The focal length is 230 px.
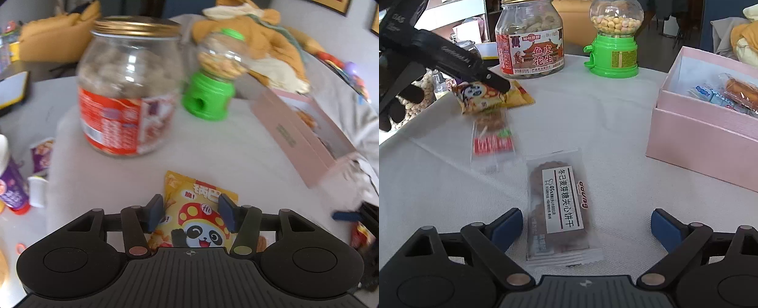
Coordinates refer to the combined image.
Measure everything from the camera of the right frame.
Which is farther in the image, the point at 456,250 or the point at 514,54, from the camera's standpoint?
the point at 514,54

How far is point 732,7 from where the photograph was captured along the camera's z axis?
0.870m

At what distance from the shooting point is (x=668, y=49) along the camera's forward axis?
237.8cm

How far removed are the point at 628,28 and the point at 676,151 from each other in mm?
226

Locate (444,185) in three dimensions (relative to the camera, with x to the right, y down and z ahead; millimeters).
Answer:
(-113, 28, 186)

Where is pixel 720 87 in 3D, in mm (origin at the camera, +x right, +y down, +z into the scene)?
(222, -101, 271)

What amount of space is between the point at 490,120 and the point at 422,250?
21.0cm

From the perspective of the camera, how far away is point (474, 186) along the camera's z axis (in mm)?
184

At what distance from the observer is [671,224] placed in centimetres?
10.2

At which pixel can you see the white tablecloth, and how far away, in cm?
(607, 123), 24.2 cm

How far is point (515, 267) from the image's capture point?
6.2cm

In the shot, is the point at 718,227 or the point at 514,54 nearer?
the point at 718,227

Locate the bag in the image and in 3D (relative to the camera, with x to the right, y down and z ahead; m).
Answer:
[491, 94], at (-0.096, -0.073, 0.265)

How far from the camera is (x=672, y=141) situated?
0.577 feet

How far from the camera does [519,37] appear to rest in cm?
31.3

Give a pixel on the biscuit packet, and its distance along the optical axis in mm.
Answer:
[560, 206], 164 mm

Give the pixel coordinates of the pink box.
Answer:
[733, 148]

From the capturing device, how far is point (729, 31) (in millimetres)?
812

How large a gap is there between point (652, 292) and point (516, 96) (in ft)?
0.902

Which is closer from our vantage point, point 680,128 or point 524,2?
point 680,128

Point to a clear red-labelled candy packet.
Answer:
(492, 138)

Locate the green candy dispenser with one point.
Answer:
(615, 35)

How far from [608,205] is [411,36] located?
243 millimetres
